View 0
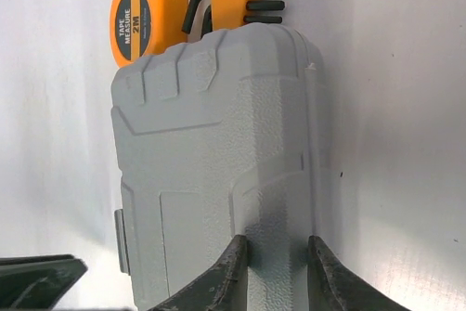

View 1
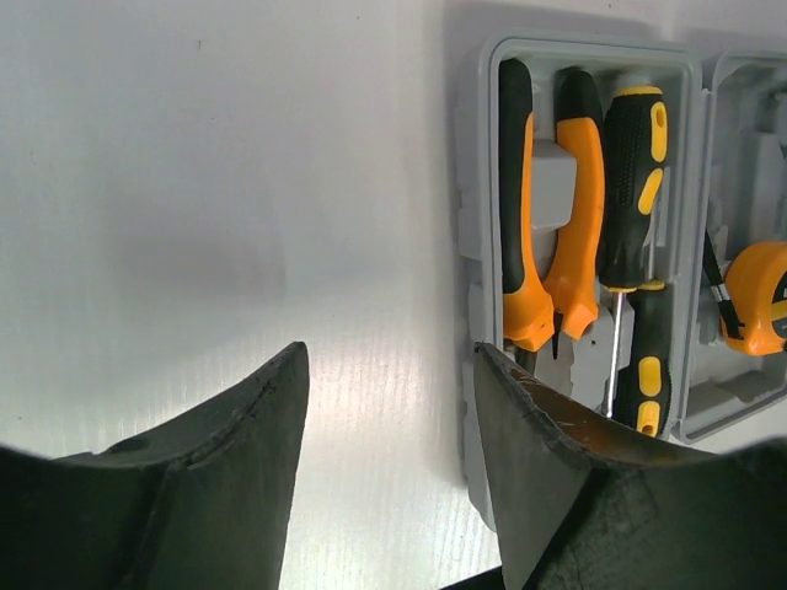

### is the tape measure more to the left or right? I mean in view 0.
left

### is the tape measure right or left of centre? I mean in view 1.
right

